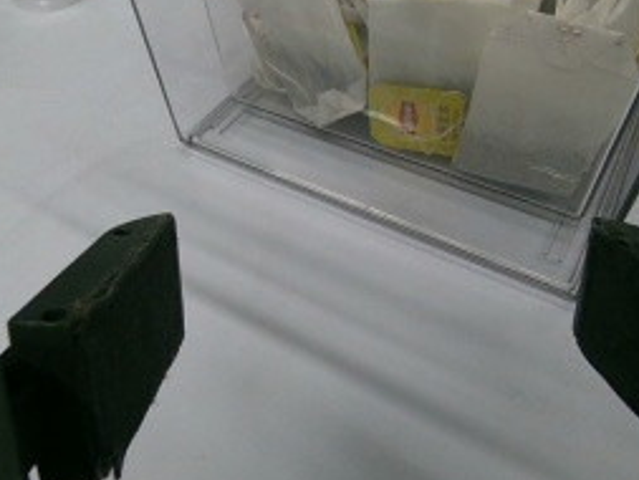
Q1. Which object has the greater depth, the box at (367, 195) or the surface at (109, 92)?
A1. the surface at (109, 92)

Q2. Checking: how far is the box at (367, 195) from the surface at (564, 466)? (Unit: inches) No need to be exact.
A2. 4 in

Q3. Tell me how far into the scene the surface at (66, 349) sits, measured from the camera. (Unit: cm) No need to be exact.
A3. 7 cm

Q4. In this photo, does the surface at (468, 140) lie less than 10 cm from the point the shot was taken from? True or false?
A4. false

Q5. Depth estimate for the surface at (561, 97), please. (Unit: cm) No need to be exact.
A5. 15 cm

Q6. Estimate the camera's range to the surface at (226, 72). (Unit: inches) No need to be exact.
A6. 9 in

